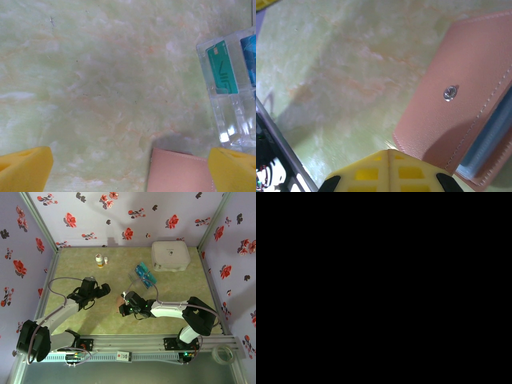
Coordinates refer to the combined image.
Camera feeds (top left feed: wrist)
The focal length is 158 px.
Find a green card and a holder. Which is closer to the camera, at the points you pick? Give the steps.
Green card: pixel (222, 70), depth ≈ 26.6 cm
Holder: pixel (180, 172), depth ≈ 17.9 cm
Compare the depths: 17.9 < 26.6
Answer: holder
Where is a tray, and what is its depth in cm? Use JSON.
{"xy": [234, 120], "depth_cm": 30.6}
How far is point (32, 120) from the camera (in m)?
0.156
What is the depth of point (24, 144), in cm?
15.0
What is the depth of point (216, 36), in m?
0.318
